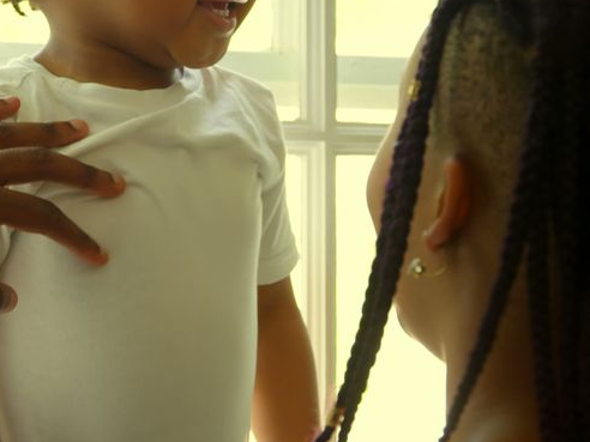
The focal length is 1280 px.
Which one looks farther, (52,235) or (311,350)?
(311,350)

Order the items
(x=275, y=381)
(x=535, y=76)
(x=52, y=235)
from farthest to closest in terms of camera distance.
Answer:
1. (x=275, y=381)
2. (x=52, y=235)
3. (x=535, y=76)

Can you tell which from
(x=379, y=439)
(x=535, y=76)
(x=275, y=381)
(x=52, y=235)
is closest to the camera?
(x=535, y=76)

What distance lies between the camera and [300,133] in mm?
1447

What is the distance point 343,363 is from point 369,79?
341mm

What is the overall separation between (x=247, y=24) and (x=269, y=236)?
0.33 metres

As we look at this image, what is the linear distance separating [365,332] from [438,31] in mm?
204

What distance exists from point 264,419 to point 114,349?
0.84 ft

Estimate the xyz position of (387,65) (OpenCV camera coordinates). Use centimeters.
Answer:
(11, -19, 157)

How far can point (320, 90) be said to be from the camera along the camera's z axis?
1.46m

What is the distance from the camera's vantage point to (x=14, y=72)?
3.84ft

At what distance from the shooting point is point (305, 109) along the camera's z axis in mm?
1464

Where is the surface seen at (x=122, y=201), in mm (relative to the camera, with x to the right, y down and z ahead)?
(-153, -17, 1131)

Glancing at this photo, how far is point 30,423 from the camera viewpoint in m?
1.13

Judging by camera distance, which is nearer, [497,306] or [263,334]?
[497,306]

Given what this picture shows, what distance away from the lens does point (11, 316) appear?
113 cm

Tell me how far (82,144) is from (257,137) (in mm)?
192

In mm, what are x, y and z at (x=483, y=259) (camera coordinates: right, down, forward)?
(121, 25, 840)

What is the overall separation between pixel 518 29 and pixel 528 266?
0.15m

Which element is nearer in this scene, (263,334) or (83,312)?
(83,312)

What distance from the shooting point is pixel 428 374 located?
1638 mm

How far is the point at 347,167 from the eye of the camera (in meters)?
1.57

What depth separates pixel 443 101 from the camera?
856mm
